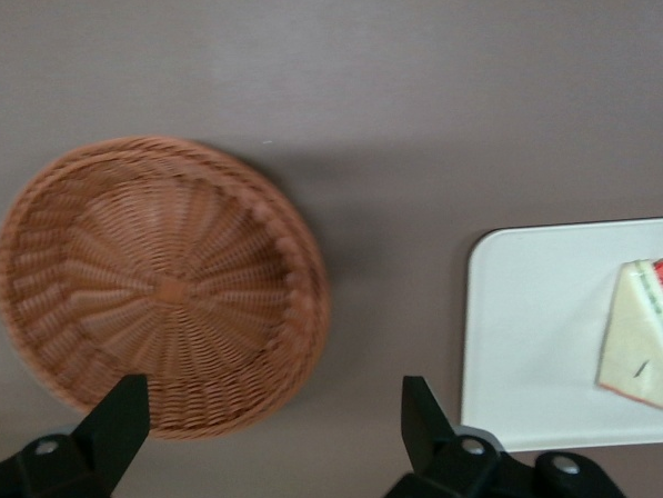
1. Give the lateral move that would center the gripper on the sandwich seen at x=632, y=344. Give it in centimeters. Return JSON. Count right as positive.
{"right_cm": 33.4}
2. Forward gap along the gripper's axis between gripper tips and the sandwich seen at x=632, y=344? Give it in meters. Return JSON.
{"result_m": 0.250}
